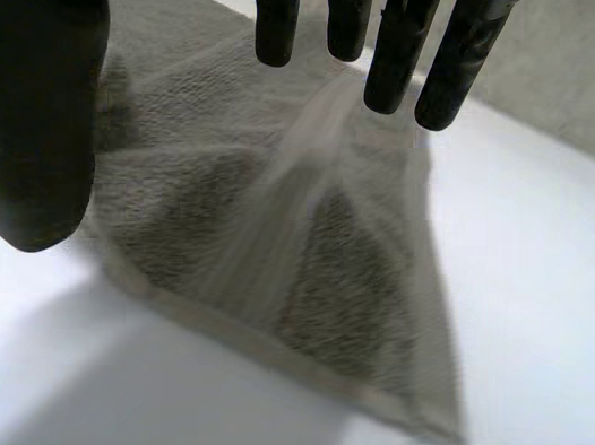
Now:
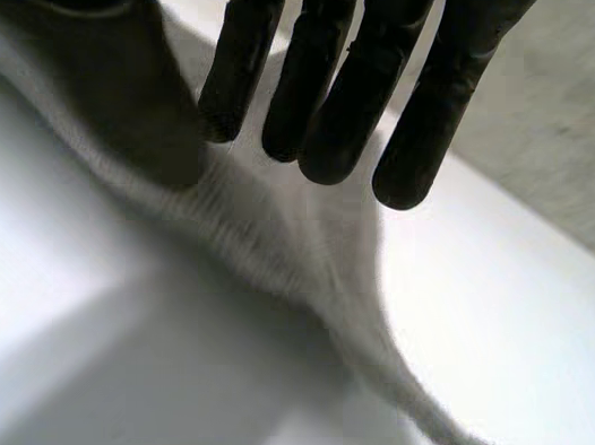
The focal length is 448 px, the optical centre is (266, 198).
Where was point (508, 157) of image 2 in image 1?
[563, 107]
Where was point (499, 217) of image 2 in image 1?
[569, 171]
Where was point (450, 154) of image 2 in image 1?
[498, 114]
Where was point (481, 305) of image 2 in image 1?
[580, 267]
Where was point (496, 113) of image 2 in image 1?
[543, 62]
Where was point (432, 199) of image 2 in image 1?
[495, 160]
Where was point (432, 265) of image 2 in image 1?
[516, 230]
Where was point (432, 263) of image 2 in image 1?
[515, 228]
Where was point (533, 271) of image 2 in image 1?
out of view
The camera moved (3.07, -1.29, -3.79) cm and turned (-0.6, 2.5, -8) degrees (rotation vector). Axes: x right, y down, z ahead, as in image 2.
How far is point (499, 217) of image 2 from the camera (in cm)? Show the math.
Same point in image 1: (569, 171)
Lens distortion: small
With the camera's turn undone = (569, 171) rotated by (0.6, -2.5, 8) degrees = (543, 207)
Shift in x = 543 - 499 = 44 px
Pixels from centre = 543 - 266 = 277 px
Depth = (focal length * move right - pixels from centre * move ahead) / shift = (448 * 3.07 - 277 * (-3.79)) / 44 = (1375.36 - (-1049.83)) / 44 = 2425.19 / 44 = 55.1 cm
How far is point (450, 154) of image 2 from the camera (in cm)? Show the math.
Same point in image 1: (498, 114)
Lens distortion: small
With the camera's turn undone = (498, 114) rotated by (0.6, -2.5, 8) degrees = (484, 142)
Shift in x = 484 - 450 = 34 px
Pixels from centre = 484 - 266 = 218 px
Depth = (focal length * move right - pixels from centre * move ahead) / shift = (448 * 3.07 - 218 * (-3.79)) / 34 = (1375.36 - (-826.22)) / 34 = 2201.58 / 34 = 64.8 cm
